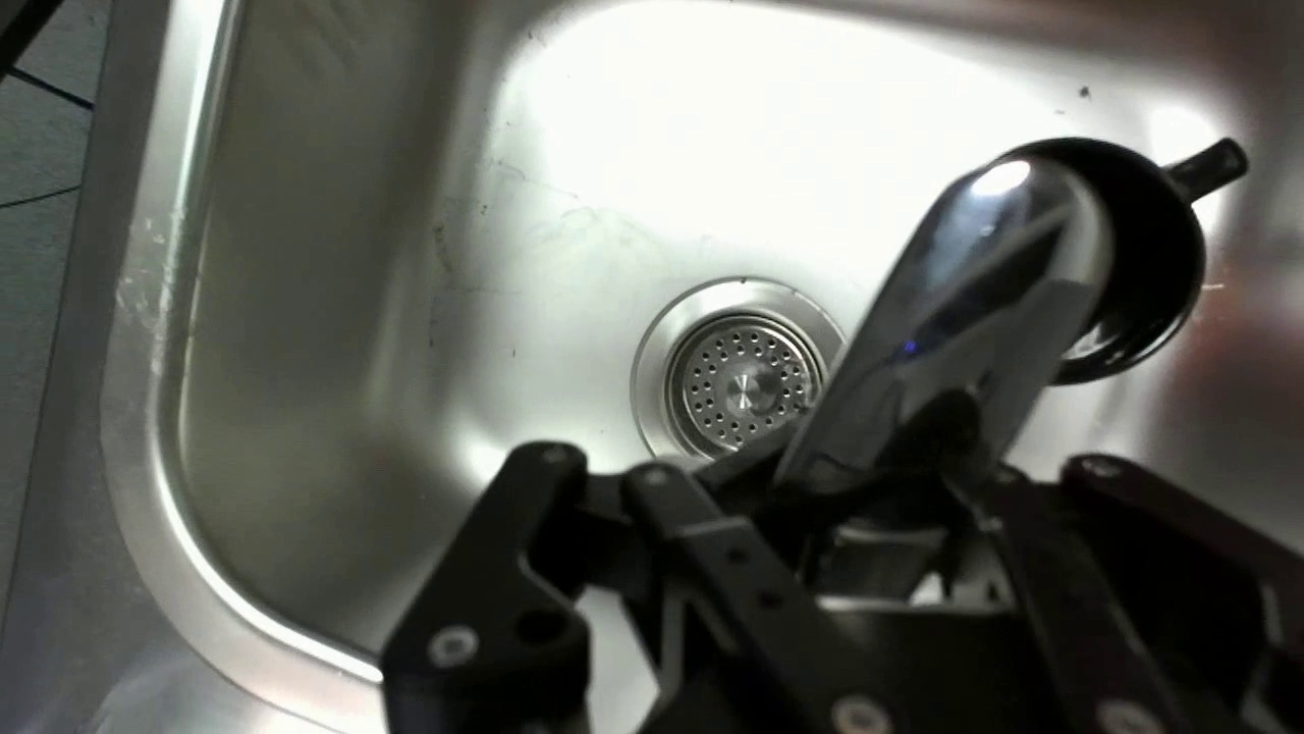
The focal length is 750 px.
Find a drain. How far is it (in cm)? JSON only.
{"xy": [730, 368], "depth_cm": 39.6}
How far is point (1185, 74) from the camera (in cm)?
34.0
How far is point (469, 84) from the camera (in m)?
0.401
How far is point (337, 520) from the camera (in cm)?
35.2
